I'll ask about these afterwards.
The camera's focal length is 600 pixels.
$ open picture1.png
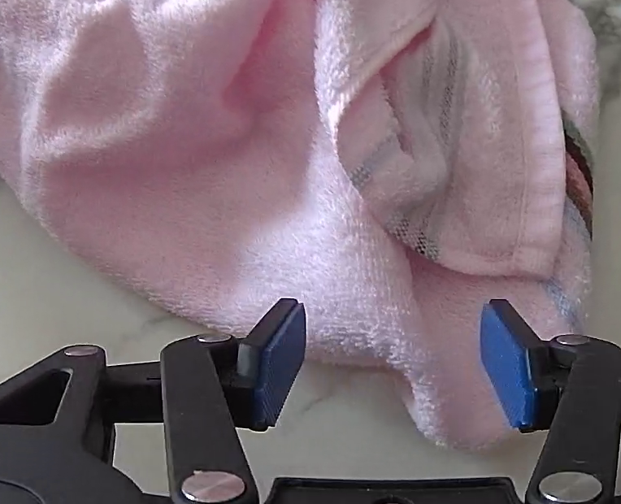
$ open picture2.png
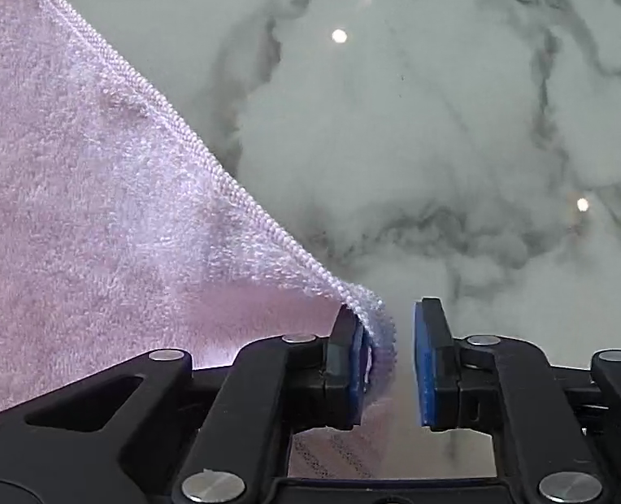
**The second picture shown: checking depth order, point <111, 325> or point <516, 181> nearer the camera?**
It's point <111, 325>.

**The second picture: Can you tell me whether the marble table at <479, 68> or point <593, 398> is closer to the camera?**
Point <593, 398> is closest.

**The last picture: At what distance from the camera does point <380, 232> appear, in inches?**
I'd say 8.9 inches.

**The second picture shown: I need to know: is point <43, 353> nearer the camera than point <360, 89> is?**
yes

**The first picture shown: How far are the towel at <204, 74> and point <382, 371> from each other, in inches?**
My estimate is 4.7 inches.

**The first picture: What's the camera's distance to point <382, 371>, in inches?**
Somewhere near 8.6 inches.

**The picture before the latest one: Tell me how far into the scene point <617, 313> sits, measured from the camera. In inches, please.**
Its depth is about 8.3 inches.

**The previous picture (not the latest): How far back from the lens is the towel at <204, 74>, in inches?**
7.1 inches.

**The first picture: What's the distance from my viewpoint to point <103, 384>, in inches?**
Maybe 3.6 inches.

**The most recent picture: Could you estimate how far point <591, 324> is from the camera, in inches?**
It's roughly 9.4 inches from the lens.

